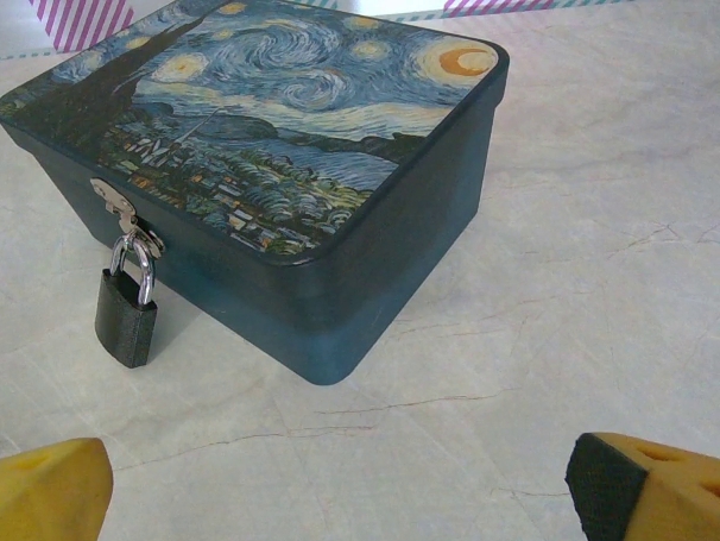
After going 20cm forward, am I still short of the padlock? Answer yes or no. No.
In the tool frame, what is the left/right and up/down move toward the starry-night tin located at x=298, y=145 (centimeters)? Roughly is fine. left: 1, then up: 5
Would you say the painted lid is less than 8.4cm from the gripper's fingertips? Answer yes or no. No.
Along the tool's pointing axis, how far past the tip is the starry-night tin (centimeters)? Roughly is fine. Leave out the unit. 8
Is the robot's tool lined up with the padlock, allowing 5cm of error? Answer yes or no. No.
